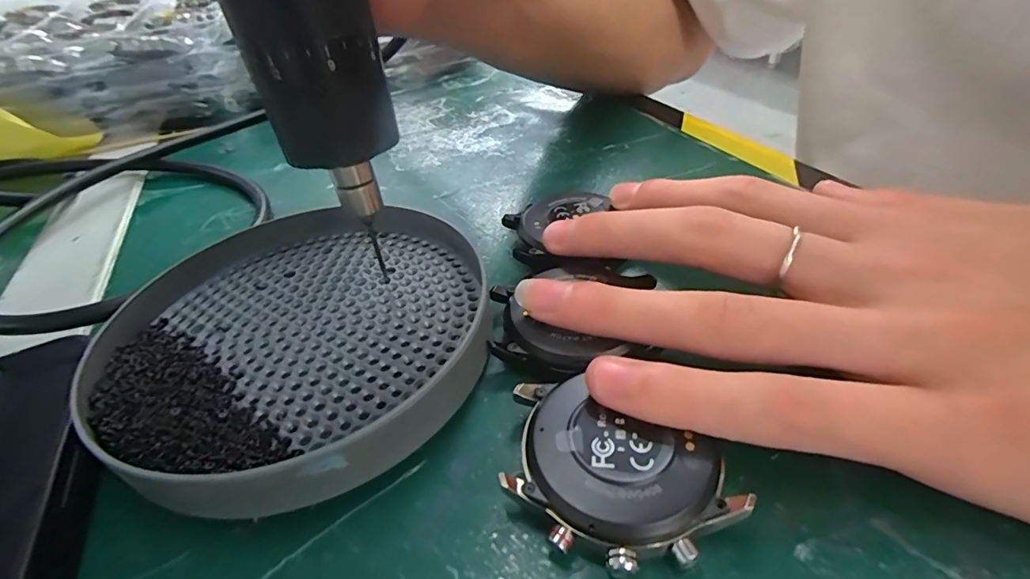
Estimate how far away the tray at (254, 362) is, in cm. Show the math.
Opposite edges: (87, 448), (483, 264)
Real span ~ 13.6 cm
Span in the image = sqrt((483 - 87)**2 + (448 - 264)**2) = 437 px
Focal length ~ 480 px
Depth = focal length * real span / span in the image = 480 * 13.6 / 437 = 14.9 cm
